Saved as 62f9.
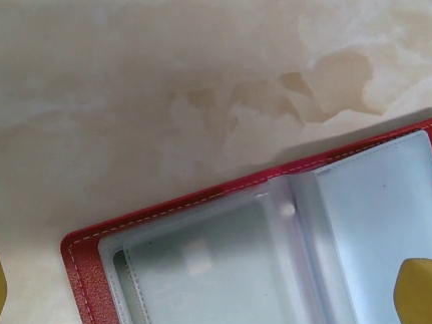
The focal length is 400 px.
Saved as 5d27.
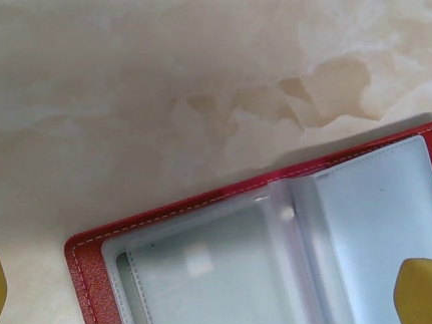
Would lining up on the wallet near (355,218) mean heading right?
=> Yes.
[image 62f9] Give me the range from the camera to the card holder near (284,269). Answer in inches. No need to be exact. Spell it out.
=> Six inches.
